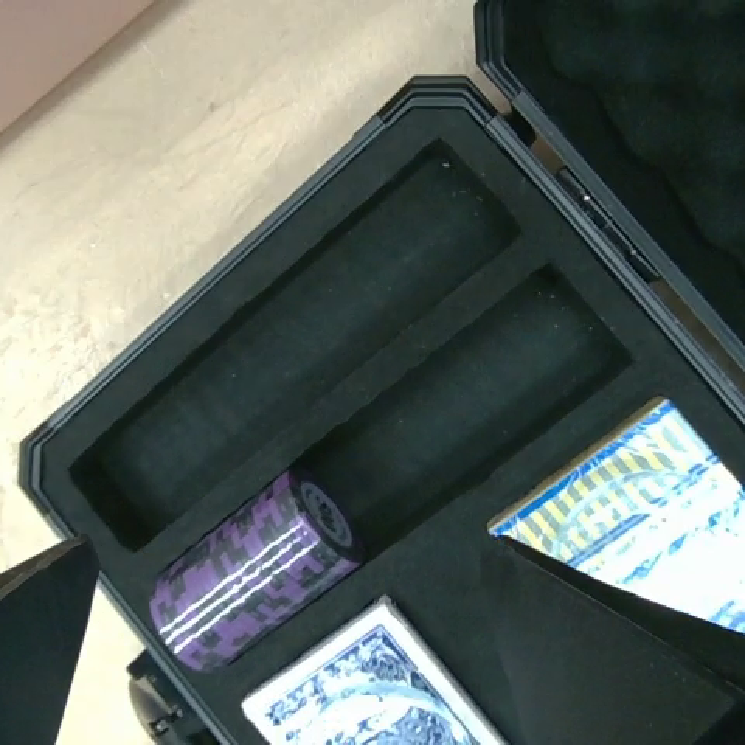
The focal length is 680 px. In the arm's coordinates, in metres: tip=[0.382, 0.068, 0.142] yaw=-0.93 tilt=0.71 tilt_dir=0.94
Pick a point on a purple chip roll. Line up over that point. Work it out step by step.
Purple chip roll: pixel (273, 557)
Going straight down, the gripper lands at: (355, 465)
Offset right in the image ≈ -0.020 m
Offset up in the image ≈ -0.022 m
Image right, in the arm's axes = (cos(yaw), sin(yaw)) = (cos(-0.93), sin(-0.93)) = (0.598, -0.802)
Image up, in the arm's axes = (-sin(yaw), cos(yaw)) = (0.802, 0.598)
Move = offset right * image right + offset up * image up = -0.020 * (0.598, -0.802) + (-0.022) * (0.802, 0.598) = (-0.030, 0.003) m
Target = tip + move = (0.382, 0.068) + (-0.030, 0.003) = (0.352, 0.071) m
Length of the move = sqrt((-0.030)^2 + 0.003^2) = 0.030 m
Lined up already (within 0.02 m)? 0.030 >= 0.02, so no
